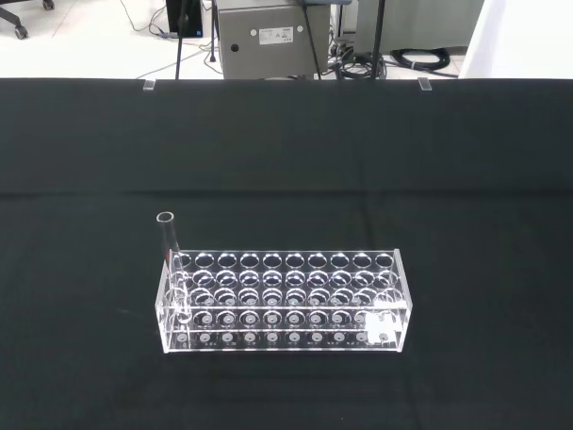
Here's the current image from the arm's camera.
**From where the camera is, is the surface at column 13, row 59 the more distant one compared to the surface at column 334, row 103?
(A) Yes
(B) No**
(A) Yes

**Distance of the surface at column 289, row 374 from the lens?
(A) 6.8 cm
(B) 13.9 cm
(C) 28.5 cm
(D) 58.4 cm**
(D) 58.4 cm

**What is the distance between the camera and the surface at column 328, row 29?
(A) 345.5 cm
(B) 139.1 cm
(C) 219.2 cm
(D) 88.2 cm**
(C) 219.2 cm

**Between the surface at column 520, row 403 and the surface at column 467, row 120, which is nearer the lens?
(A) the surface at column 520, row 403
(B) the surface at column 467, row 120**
(A) the surface at column 520, row 403

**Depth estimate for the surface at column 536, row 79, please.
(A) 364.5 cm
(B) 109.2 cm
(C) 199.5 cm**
(B) 109.2 cm

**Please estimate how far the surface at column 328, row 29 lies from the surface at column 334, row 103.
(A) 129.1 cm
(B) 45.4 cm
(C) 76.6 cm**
(A) 129.1 cm

